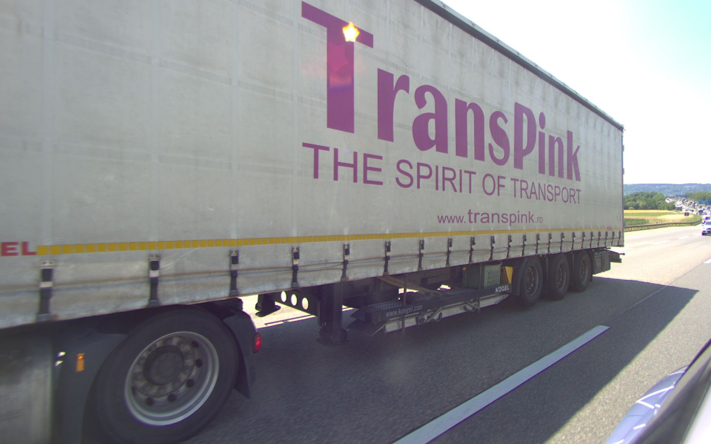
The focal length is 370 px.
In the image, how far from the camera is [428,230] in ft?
14.1

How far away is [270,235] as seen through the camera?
2.89 metres

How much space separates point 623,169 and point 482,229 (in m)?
7.19

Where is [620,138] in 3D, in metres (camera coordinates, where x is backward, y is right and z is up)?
(-9.67, 6.88, 2.10)

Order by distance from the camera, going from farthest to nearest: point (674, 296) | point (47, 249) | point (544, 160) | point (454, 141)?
point (674, 296) > point (544, 160) > point (454, 141) > point (47, 249)

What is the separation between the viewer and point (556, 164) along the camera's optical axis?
6864 mm

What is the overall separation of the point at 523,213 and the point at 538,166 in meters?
0.97

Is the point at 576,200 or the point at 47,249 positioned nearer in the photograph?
the point at 47,249

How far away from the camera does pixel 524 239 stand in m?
5.95

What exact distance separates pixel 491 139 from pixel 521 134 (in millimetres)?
1015

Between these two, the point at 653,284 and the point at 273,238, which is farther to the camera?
the point at 653,284

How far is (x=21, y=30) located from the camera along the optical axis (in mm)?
1931

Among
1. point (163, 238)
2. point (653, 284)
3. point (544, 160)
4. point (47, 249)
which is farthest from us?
point (653, 284)

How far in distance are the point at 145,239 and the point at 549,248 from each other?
6.43 metres

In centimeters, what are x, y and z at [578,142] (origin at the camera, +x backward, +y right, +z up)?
(-753, 449, 155)

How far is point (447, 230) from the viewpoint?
4.56 meters

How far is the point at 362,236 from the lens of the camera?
11.6 feet

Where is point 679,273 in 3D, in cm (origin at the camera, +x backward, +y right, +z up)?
(-1053, 909, -139)

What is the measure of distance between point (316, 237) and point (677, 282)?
10.1 m

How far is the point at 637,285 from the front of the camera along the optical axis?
8670 millimetres

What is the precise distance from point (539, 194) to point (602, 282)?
438cm

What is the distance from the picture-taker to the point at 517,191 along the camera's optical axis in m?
5.79
